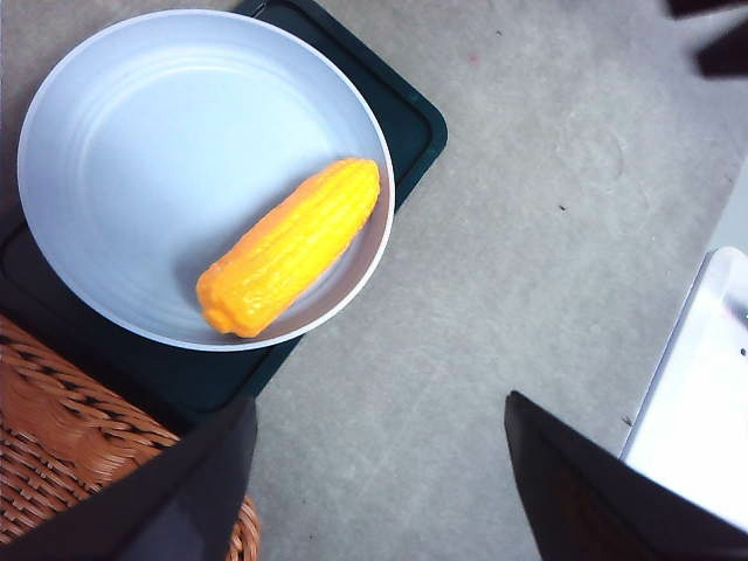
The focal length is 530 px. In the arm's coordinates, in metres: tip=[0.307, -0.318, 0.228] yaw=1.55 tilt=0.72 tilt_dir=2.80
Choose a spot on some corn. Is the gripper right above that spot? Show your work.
Corn: pixel (299, 239)
Spot straight below the gripper: (296, 436)
Error right in the image ≈ -0.008 m
Error up in the image ≈ 0.100 m
Image right, in the arm's axes = (cos(yaw), sin(yaw)) = (cos(1.55), sin(1.55)) = (0.021, 1.000)
Image up, in the arm's axes = (-sin(yaw), cos(yaw)) = (-1.000, 0.021)
Move = error right × image right + error up × image up = -0.008 × (0.021, 1.000) + 0.100 × (-1.000, 0.021) = (-0.100, -0.006) m
Target = tip + move = (0.307, -0.318) + (-0.100, -0.006) = (0.207, -0.324) m
Distance to move = √((-0.100)² + (-0.006)²) = 0.100 m
Lined up (within 0.02 m)? 0.100 ≥ 0.02, so no
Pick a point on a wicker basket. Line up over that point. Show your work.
Wicker basket: pixel (74, 437)
Spot straight below the gripper: (296, 436)
Error right in the image ≈ -0.103 m
Error up in the image ≈ -0.001 m
Image right, in the arm's axes = (cos(yaw), sin(yaw)) = (cos(1.55), sin(1.55)) = (0.021, 1.000)
Image up, in the arm's axes = (-sin(yaw), cos(yaw)) = (-1.000, 0.021)
Move = error right × image right + error up × image up = -0.103 × (0.021, 1.000) + (-0.001) × (-1.000, 0.021) = (-0.001, -0.103) m
Target = tip + move = (0.307, -0.318) + (-0.001, -0.103) = (0.306, -0.421) m
Distance to move = √((-0.001)² + (-0.103)²) = 0.103 m
Lined up already (within 0.02 m)? 0.103 ≥ 0.02, so no
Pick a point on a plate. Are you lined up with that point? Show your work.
Plate: pixel (182, 119)
Spot straight below the gripper: (296, 436)
Error right in the image ≈ -0.079 m
Error up in the image ≈ 0.185 m
Image right, in the arm's axes = (cos(yaw), sin(yaw)) = (cos(1.55), sin(1.55)) = (0.021, 1.000)
Image up, in the arm's axes = (-sin(yaw), cos(yaw)) = (-1.000, 0.021)
Move = error right × image right + error up × image up = -0.079 × (0.021, 1.000) + 0.185 × (-1.000, 0.021) = (-0.187, -0.075) m
Target = tip + move = (0.307, -0.318) + (-0.187, -0.075) = (0.120, -0.393) m
Distance to move = √((-0.187)² + (-0.075)²) = 0.201 m
Lined up (within 0.02 m)? 0.201 ≥ 0.02, so no
